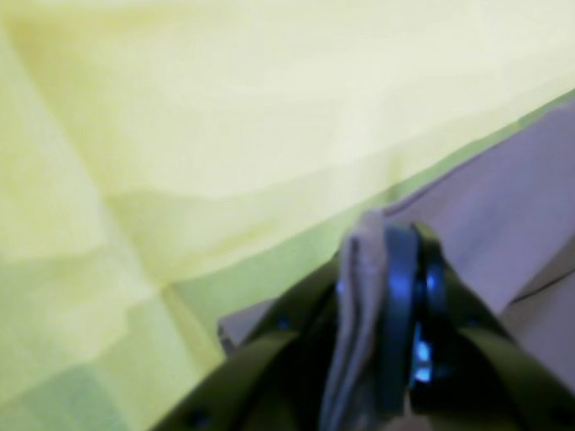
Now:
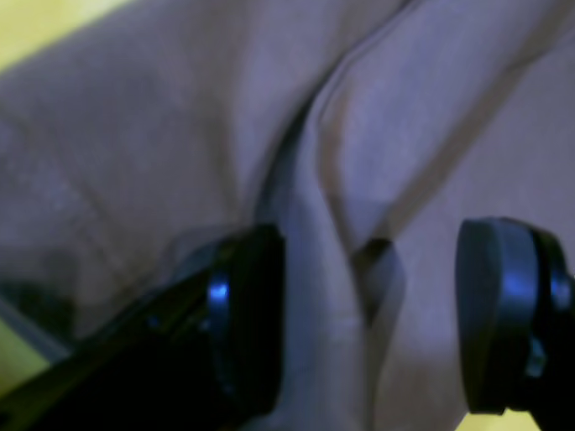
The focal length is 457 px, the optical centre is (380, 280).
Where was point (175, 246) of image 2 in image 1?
hidden
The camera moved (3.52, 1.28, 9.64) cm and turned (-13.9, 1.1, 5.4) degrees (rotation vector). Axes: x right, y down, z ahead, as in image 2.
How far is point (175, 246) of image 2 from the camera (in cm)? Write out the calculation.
In image 1: hidden, so can't triangulate
Estimated depth ≈ 11.9 cm
